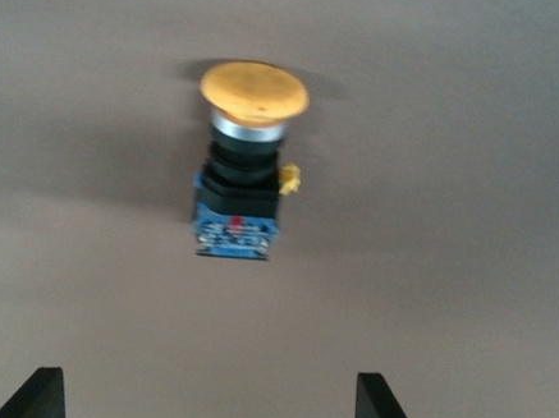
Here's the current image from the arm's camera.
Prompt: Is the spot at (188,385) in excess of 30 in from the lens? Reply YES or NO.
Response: NO

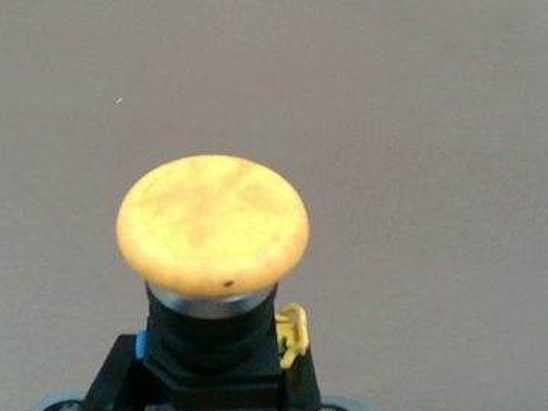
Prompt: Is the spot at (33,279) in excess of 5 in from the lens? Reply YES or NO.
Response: YES

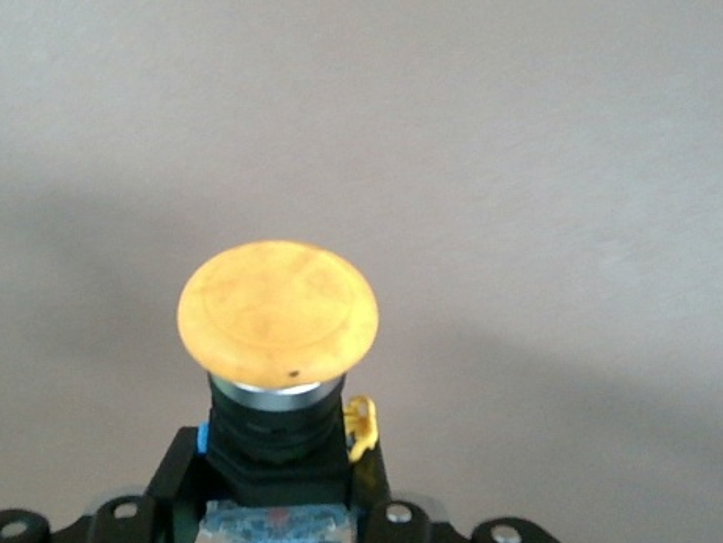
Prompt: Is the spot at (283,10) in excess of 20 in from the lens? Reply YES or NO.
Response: NO

